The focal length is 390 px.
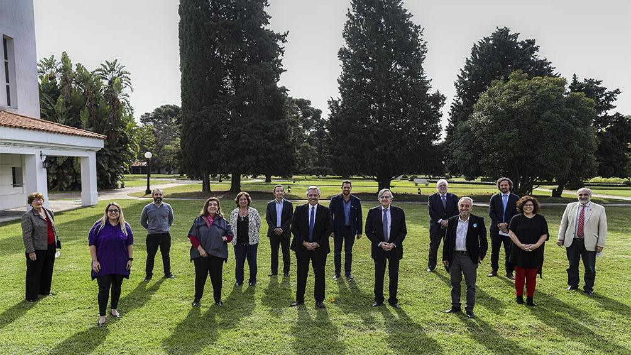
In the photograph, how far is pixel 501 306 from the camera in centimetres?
603

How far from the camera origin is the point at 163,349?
460cm

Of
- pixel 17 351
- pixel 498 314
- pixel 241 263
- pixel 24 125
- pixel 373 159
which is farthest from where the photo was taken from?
pixel 373 159

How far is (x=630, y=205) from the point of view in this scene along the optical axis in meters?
22.4

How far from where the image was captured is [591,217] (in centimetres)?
660

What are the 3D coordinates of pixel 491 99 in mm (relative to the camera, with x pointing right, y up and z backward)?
(9590, 4239, -21312)

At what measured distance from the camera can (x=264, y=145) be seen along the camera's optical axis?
2580 centimetres

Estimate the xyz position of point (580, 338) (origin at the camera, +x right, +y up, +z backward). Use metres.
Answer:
(3.30, -2.01, -4.88)

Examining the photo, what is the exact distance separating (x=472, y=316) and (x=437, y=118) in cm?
2375

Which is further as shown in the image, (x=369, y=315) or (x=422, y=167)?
(x=422, y=167)

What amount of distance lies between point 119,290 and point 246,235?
7.01 ft

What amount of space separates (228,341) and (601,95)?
3315cm

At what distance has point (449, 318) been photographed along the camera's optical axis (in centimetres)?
553

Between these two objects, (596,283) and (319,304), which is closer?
(319,304)

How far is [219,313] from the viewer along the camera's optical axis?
18.7 ft

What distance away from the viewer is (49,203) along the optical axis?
68.9 ft

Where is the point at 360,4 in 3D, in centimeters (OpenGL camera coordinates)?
(324, 1252, -2828)

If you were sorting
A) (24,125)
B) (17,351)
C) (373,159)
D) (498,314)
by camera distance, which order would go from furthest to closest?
(373,159), (24,125), (498,314), (17,351)

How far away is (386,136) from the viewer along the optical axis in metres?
27.0

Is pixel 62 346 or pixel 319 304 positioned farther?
pixel 319 304

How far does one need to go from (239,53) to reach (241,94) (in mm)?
3099

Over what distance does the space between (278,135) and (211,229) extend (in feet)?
69.5

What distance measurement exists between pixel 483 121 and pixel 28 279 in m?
20.1
